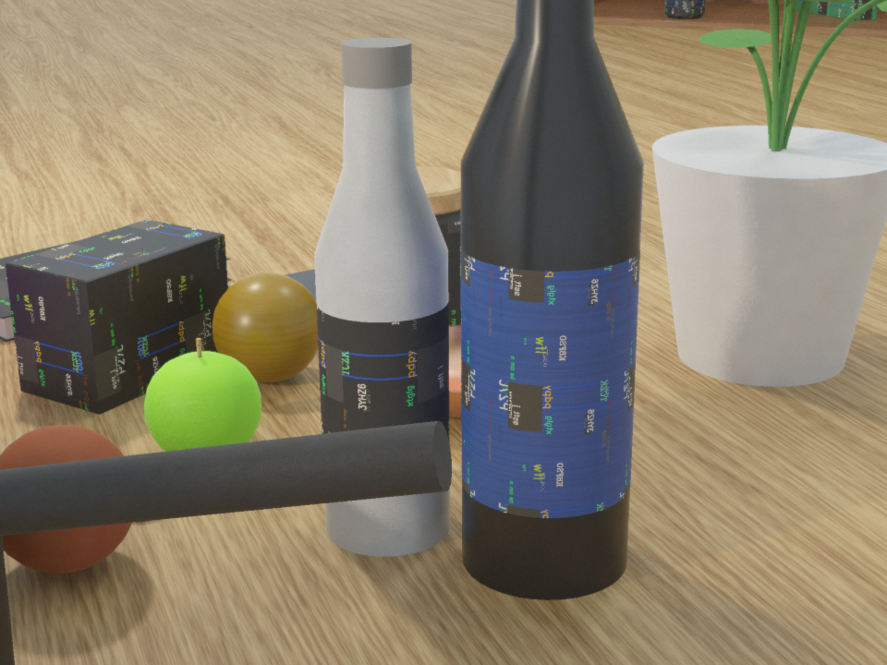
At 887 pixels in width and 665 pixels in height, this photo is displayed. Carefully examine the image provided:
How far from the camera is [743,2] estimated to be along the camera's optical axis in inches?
101.94

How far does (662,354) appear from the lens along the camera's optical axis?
2.897 ft

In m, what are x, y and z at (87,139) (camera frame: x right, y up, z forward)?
(-0.393, 0.213, 1.522)

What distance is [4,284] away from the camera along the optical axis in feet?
3.203

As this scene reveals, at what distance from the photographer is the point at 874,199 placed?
787 mm

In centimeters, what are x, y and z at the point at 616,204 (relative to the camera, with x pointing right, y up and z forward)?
(6.9, 5.1, 54.9)

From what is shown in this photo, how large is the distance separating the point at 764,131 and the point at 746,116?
0.757 m

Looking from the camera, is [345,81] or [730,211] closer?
[345,81]

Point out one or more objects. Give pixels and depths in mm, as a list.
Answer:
- bottle (382,296): 595 mm

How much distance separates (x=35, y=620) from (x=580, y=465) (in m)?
0.242

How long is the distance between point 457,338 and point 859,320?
28.9 cm

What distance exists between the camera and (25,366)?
2.695 ft

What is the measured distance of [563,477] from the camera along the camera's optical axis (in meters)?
0.581

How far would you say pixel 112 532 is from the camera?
60.8 centimetres

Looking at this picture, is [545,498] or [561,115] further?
[545,498]

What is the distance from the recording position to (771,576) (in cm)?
61.8

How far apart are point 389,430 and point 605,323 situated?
0.168m

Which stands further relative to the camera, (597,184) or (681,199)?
(681,199)
